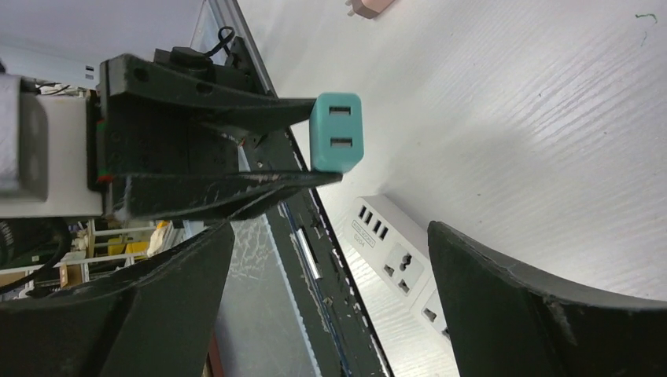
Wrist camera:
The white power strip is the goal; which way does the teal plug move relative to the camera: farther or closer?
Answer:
farther
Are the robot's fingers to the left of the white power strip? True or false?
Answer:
True
